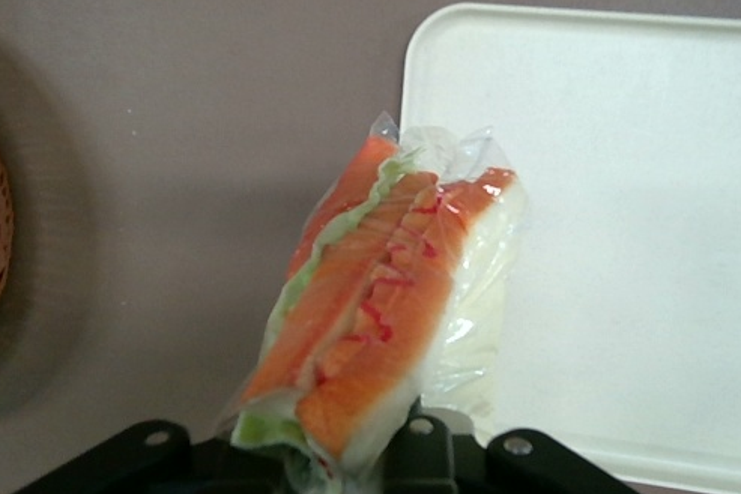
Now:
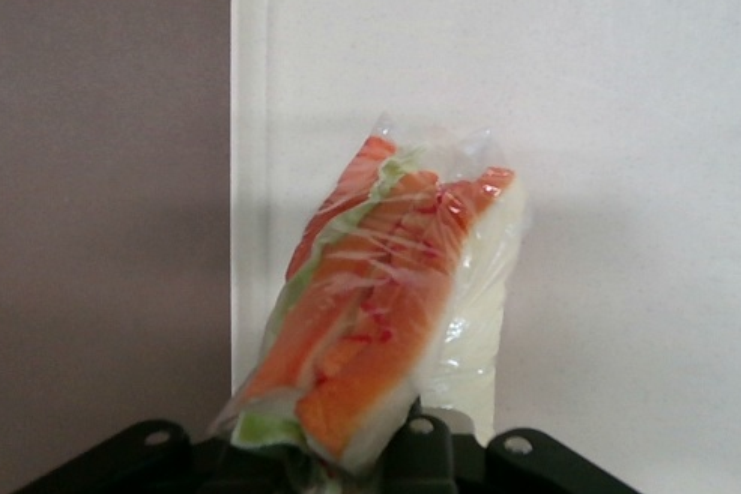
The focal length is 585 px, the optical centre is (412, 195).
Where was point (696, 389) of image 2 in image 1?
[702, 336]
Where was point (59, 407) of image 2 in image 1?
[229, 345]
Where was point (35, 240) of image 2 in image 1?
[219, 219]
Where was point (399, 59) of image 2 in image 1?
[519, 107]
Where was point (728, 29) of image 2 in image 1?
[740, 105]
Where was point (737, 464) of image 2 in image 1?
[724, 384]
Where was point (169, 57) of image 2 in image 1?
[343, 90]
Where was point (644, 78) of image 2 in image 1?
[684, 133]
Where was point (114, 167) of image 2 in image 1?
[292, 167]
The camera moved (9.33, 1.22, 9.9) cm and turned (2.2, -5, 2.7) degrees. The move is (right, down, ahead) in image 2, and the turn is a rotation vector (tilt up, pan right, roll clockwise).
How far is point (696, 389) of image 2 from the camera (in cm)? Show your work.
Match in image 1: (702, 336)
Lens distortion: small
With the camera's turn undone = (702, 336) rotated by (-2.2, 5, -2.7) degrees = (779, 352)
Disparity in x = 779 − 696 = 83 px
Pixels from centre = 779 − 412 = 367 px
Depth = (focal length × move right − pixels from centre × move ahead) / disparity = (585 × 9.33 − 367 × 9.9) / 83 = (5458.05 − 3633.3) / 83 = 1824.75 / 83 = 22.0 cm
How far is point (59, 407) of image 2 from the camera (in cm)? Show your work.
Match in image 1: (229, 345)
Lens distortion: small
With the camera's turn undone = (229, 345) rotated by (-2.2, 5, -2.7) degrees = (290, 373)
Disparity in x = 290 − 59 = 231 px
Pixels from centre = 290 − 412 = -122 px
Depth = (focal length × move right − pixels from centre × move ahead) / disparity = (585 × 9.33 − (-122) × 9.9) / 231 = (5458.05 − (-1207.8)) / 231 = 6665.85 / 231 = 28.9 cm
